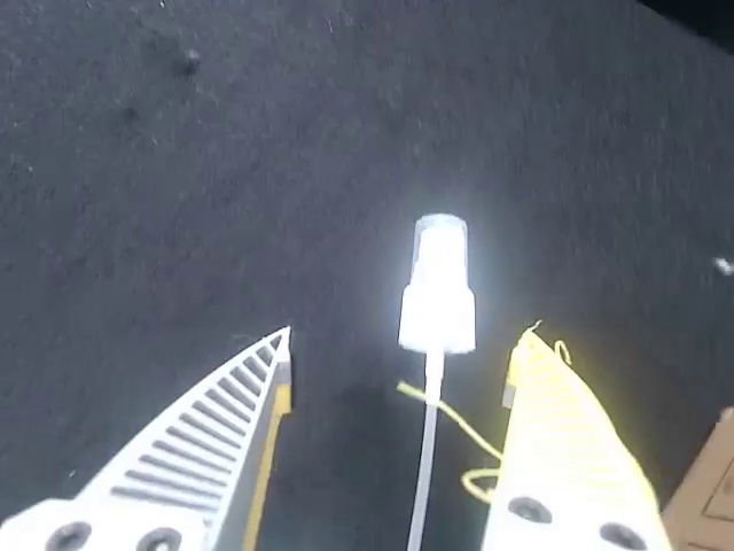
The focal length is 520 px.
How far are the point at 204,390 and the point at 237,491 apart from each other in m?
0.024

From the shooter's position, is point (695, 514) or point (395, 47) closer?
point (695, 514)

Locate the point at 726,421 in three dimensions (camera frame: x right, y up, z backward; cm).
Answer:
(11.3, -4.7, -15.8)

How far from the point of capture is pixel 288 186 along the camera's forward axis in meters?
0.177

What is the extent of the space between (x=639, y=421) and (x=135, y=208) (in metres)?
0.175

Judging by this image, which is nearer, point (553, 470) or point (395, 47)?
point (553, 470)

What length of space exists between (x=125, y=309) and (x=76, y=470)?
0.048 m

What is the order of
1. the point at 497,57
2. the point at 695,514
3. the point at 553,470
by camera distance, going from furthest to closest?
the point at 497,57 > the point at 695,514 > the point at 553,470

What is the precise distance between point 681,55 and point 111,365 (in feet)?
0.760

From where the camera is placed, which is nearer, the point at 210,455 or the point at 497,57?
the point at 210,455

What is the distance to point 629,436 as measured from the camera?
0.159m

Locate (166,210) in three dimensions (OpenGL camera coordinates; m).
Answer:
(-0.063, 0.019, -0.176)

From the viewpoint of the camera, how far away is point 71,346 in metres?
0.163

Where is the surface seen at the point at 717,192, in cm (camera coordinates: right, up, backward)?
(12.7, 2.6, -18.3)

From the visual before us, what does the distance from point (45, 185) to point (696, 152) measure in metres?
0.229

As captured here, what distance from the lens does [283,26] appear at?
198 mm

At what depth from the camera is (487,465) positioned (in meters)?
0.156

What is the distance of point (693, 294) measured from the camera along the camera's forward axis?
0.563ft

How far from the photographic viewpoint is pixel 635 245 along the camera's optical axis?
0.577ft

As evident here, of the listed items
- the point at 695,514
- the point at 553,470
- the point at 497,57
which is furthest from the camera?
the point at 497,57

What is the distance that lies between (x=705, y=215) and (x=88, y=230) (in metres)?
0.209

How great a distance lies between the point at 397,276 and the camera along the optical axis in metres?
0.170

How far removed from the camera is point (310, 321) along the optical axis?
0.541 ft
